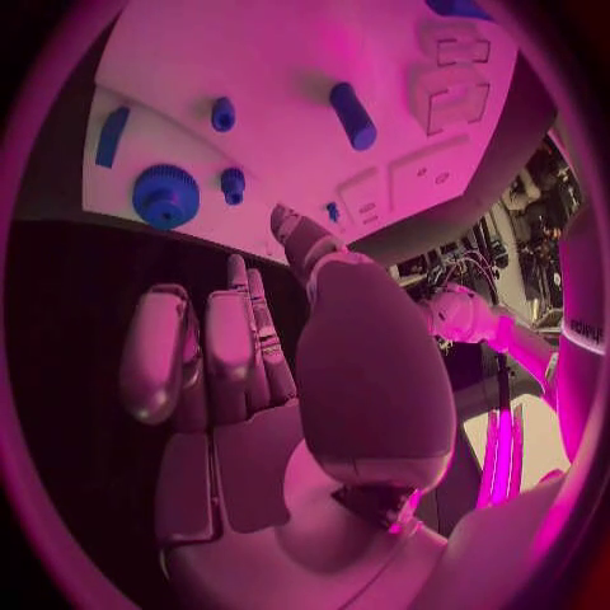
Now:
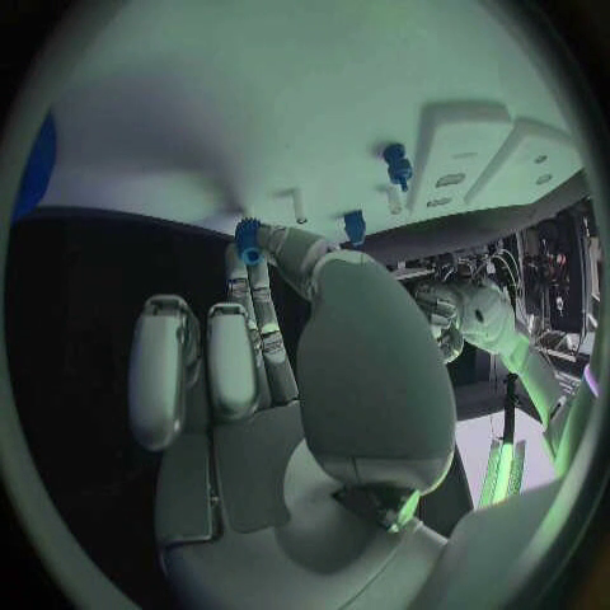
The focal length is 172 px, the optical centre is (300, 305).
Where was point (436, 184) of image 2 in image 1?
[361, 211]
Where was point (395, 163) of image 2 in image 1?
[330, 211]
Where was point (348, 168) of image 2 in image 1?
[311, 217]
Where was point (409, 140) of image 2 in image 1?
[335, 198]
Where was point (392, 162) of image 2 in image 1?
[329, 210]
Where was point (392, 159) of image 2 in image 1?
[329, 209]
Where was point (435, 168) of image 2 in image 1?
[354, 205]
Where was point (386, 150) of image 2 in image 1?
[326, 205]
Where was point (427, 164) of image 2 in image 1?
[348, 205]
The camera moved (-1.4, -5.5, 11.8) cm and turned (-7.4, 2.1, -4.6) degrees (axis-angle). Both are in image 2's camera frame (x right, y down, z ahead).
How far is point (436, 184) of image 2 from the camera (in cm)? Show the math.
In image 1: (361, 211)
Lens distortion: too large to triangulate
Estimated depth ~ 9.3 cm
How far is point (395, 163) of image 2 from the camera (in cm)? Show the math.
In image 1: (330, 211)
Lens distortion: too large to triangulate
Estimated depth ~ 7.5 cm
